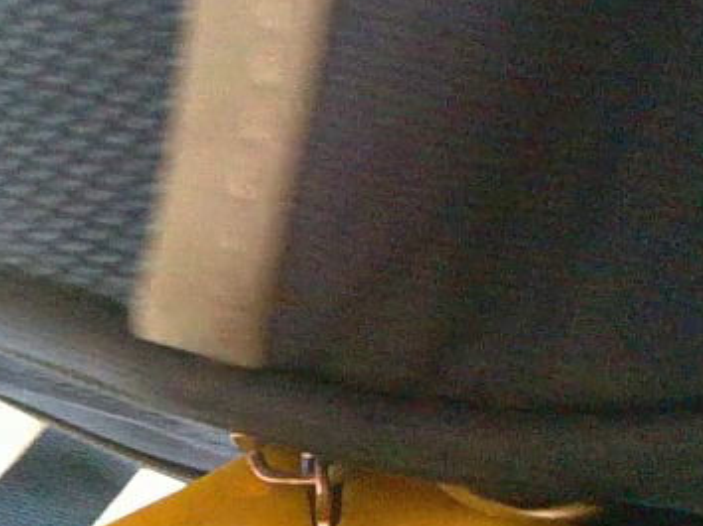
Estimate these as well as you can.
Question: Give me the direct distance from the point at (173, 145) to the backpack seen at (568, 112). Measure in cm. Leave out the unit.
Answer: 3.2

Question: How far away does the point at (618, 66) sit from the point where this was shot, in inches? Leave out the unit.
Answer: 2.4

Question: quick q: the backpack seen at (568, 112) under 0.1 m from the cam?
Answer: yes

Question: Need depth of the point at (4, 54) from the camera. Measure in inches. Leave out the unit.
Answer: 2.4

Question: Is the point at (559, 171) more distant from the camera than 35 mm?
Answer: yes

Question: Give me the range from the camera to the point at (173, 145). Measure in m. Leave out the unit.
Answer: 0.063

